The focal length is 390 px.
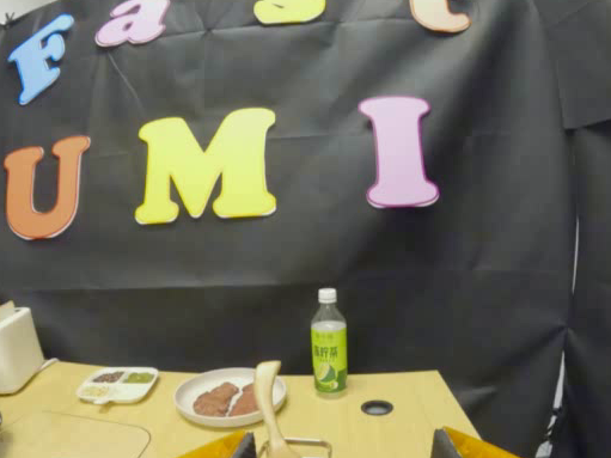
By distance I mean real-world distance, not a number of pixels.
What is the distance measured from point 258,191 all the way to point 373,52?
518 mm

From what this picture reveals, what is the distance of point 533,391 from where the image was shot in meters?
0.827

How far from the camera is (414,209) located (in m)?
0.896

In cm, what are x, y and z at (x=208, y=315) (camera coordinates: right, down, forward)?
(-23.7, 22.9, 89.0)

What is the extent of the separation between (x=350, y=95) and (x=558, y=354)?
3.081 feet

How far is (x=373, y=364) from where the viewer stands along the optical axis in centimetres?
88.3

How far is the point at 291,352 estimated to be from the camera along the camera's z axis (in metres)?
0.889

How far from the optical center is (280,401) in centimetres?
59.2

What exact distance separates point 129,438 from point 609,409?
3.249 feet

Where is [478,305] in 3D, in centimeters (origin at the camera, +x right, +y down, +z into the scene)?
(43.2, 20.7, 87.5)

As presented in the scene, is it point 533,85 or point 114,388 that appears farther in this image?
point 533,85

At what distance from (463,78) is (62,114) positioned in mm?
1104

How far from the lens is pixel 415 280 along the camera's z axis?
0.892m

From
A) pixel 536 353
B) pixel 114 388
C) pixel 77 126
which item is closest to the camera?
pixel 114 388

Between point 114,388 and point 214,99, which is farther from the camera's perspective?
point 214,99

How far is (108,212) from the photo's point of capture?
0.907 metres

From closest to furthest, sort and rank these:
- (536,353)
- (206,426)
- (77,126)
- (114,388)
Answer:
(206,426), (114,388), (536,353), (77,126)

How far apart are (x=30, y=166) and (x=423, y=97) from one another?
109.8 centimetres

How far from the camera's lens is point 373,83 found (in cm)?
91.9

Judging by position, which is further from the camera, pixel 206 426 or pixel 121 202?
pixel 121 202

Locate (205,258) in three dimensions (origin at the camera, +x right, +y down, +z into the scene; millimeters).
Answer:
(-241, 76, 901)

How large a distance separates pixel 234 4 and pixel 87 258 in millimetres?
893

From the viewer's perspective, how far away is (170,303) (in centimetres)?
89.1
